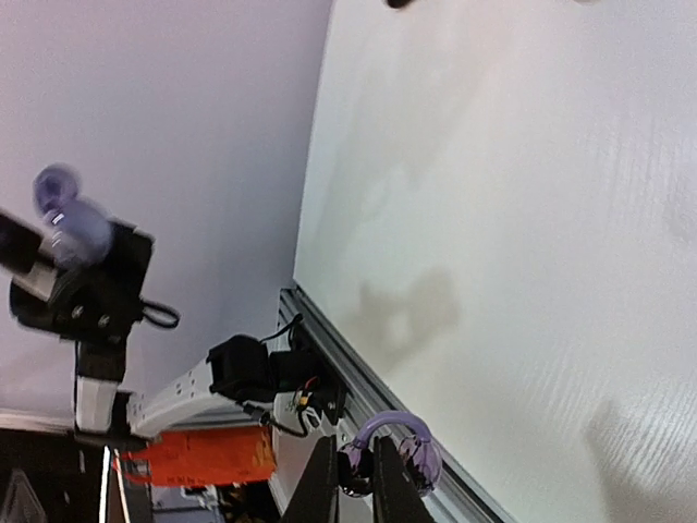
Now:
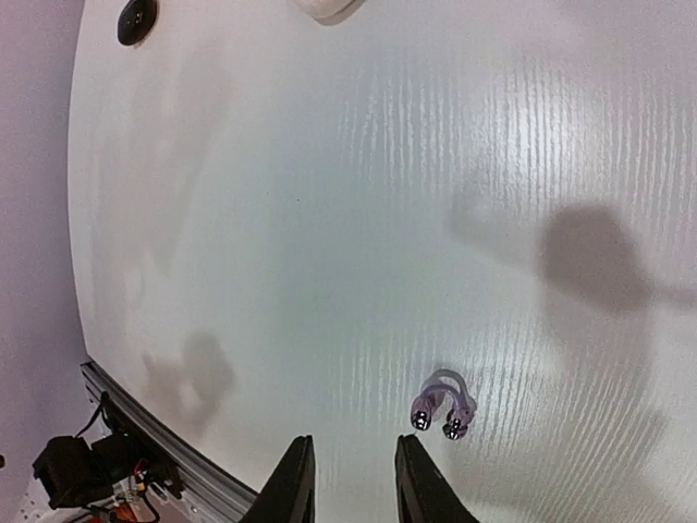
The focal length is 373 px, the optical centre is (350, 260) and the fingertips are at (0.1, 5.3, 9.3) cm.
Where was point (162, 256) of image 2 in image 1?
[417, 170]
